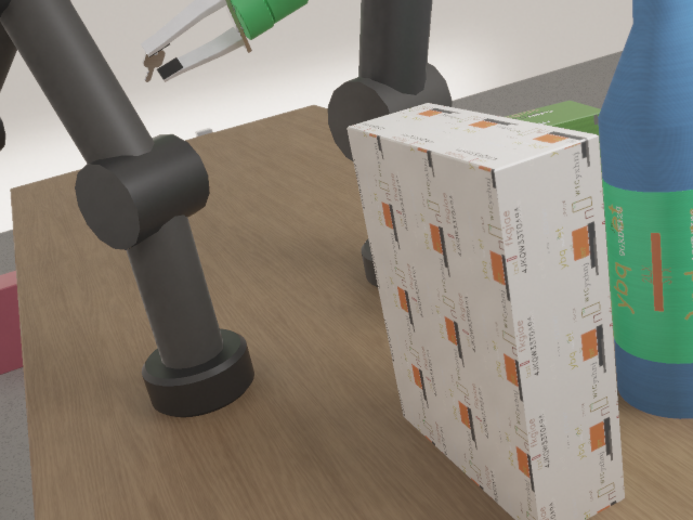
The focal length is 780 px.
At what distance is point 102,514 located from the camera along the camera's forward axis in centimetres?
51.2

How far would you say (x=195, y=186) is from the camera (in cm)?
57.1

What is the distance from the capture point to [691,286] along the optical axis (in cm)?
45.1

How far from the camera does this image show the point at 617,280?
18.95 inches

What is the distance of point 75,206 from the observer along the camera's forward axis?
126.9 centimetres

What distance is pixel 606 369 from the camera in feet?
1.311

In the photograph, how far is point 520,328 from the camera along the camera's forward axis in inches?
14.47

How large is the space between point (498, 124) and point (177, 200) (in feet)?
0.829

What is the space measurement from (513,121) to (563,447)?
0.555 feet

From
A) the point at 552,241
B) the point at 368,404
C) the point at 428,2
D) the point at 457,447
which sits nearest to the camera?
the point at 552,241

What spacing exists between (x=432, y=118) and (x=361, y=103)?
0.782 ft

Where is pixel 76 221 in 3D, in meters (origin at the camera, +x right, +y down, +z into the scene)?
(-0.407, -0.058, 1.183)

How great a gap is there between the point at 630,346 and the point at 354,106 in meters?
0.318

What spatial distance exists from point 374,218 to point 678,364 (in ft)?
0.668

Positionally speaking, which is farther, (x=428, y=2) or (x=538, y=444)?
(x=428, y=2)

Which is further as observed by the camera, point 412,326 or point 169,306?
point 169,306

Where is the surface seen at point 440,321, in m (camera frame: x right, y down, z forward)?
(0.052, 0.034, 0.439)

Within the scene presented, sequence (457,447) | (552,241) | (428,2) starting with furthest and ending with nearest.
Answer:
1. (428,2)
2. (457,447)
3. (552,241)

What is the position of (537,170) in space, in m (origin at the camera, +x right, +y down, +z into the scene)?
(0.084, -0.039, 0.347)

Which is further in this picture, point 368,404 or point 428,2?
point 428,2

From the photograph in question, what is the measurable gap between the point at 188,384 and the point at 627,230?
1.077ft

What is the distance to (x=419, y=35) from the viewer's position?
651 mm

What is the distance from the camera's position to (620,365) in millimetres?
508
